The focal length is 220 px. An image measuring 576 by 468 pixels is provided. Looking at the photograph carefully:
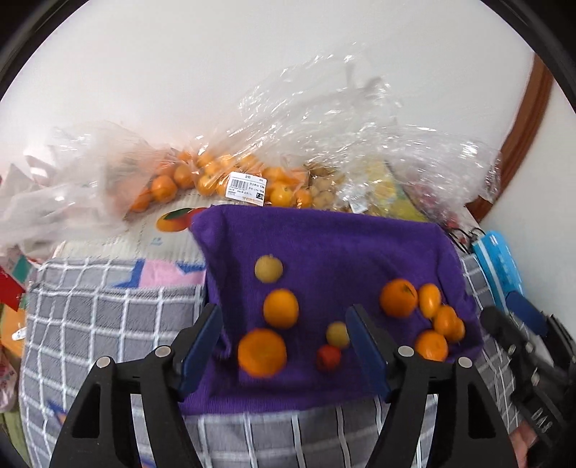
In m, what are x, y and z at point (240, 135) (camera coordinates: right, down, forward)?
(-0.057, -0.147, 0.255)

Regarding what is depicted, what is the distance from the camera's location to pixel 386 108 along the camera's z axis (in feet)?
0.89

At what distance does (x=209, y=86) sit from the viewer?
244 mm

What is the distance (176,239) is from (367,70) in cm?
37.2

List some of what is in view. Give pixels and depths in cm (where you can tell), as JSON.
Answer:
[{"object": "yellow-green fruit", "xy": [268, 268], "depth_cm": 22.1}, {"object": "grey checked blanket", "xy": [90, 317]}, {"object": "purple towel", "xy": [342, 248], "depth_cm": 27.4}, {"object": "bigger orange", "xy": [262, 352], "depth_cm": 16.1}]

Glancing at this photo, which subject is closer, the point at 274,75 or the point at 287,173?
the point at 274,75

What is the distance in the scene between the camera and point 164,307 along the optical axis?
7.66 inches

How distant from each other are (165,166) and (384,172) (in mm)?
325

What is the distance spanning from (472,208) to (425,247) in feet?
1.40

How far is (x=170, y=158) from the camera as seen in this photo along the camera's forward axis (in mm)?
285

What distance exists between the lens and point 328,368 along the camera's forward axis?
17.5 centimetres

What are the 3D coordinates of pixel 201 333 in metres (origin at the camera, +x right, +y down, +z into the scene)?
(-0.034, 0.035, 0.084)

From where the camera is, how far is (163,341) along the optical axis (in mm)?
173

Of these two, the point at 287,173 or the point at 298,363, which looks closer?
the point at 298,363

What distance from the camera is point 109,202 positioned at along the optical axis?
6.63 inches

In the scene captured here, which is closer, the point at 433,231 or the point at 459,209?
the point at 433,231

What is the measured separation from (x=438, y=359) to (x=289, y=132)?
331 mm

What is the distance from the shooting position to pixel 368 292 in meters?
0.24
